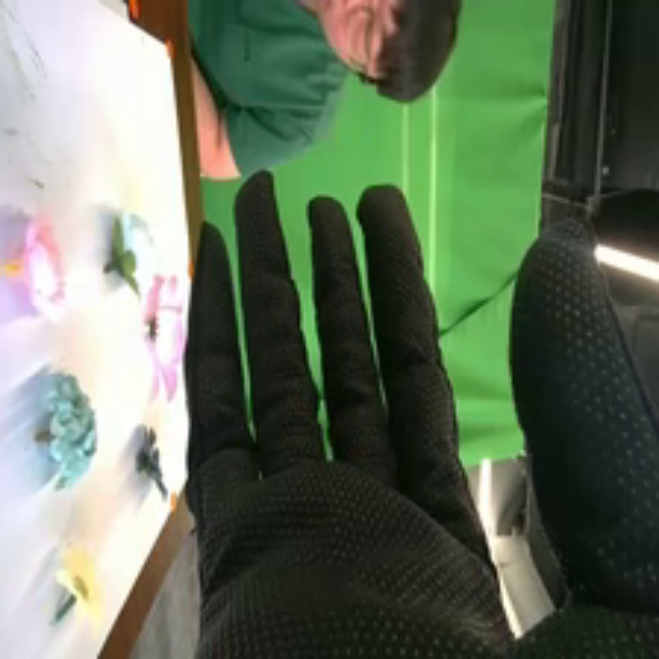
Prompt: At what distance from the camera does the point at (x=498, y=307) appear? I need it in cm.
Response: 135.7 cm.

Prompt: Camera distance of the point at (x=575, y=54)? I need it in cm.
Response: 223.3 cm.

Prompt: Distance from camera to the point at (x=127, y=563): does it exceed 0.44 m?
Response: No.

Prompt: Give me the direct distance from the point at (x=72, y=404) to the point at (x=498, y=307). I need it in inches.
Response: 56.0 in.

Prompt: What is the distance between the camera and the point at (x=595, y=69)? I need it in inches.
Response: 82.7 in.

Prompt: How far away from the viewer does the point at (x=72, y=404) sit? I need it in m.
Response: 0.223 m.

